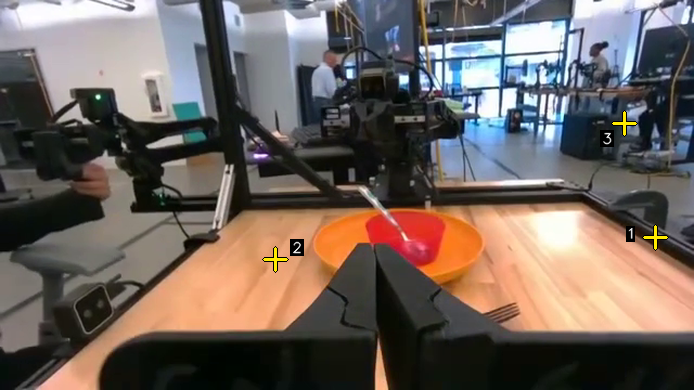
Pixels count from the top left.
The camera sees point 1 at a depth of 51.6 cm.
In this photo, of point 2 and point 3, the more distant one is point 3.
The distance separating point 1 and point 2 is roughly 56.9 cm.
